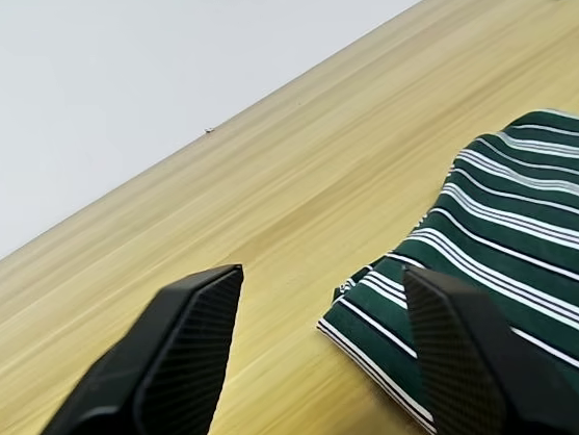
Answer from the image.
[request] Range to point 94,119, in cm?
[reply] 60.1 centimeters or so.
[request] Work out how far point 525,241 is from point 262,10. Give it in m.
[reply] That's roughly 0.629 meters.
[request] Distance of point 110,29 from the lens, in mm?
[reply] Depth: 559 millimeters.
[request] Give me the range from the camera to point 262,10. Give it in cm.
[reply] About 61.8 centimeters.
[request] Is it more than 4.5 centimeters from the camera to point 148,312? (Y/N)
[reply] Y
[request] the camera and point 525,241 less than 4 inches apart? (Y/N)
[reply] N
